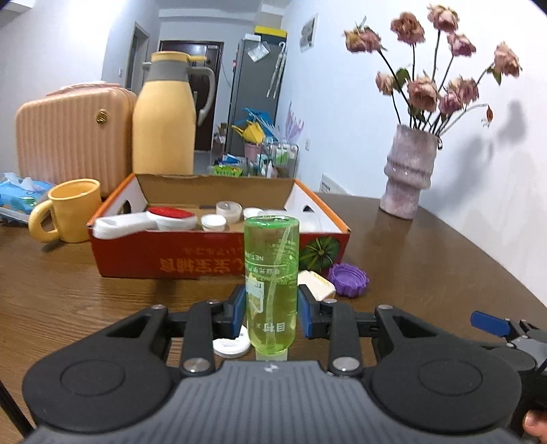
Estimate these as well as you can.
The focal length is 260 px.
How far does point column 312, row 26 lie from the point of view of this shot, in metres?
~1.666 m
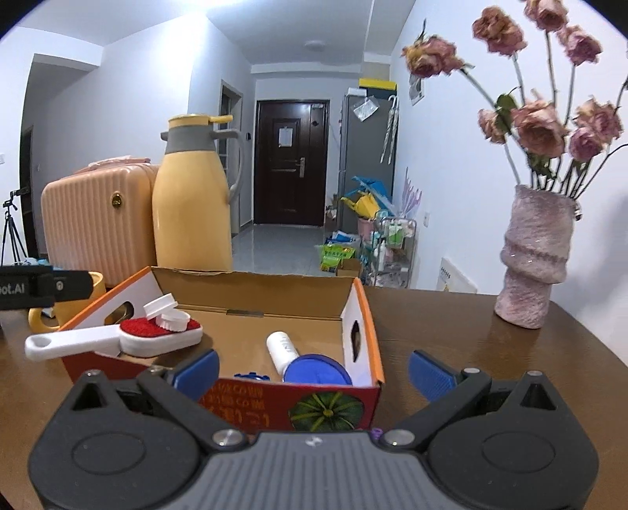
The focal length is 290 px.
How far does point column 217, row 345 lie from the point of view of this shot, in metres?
~0.356 m
